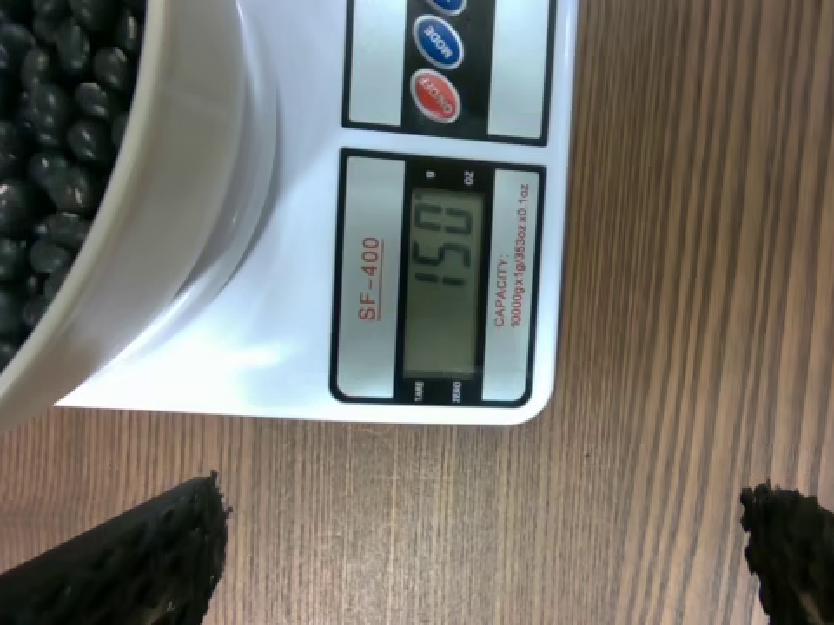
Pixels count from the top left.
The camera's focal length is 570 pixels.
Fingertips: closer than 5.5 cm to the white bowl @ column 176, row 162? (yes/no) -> No.
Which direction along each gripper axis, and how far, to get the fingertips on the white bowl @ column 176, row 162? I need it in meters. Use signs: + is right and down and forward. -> [-0.045, -0.057, 0.010]
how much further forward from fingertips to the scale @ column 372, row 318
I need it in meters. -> 0.066
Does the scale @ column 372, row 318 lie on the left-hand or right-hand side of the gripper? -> left
